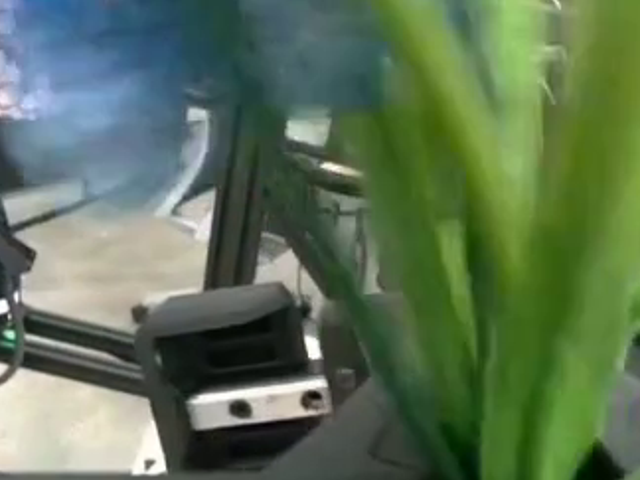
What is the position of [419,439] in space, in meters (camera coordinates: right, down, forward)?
(0.010, 0.020, 0.064)

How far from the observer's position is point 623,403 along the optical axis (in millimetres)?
67

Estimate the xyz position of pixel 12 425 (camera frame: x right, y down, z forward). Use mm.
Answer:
(-802, 494, 1870)

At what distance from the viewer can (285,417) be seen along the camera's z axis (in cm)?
18.2

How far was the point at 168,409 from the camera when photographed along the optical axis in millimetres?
184

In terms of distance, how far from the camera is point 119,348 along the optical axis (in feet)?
2.296

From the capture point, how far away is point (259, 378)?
0.605 ft

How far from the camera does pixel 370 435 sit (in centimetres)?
6.5

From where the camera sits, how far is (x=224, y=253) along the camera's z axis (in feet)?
1.898

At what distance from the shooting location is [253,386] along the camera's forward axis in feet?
0.601

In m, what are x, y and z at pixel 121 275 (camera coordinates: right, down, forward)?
(-0.816, 0.149, 2.891)

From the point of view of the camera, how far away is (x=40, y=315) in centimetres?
72.1
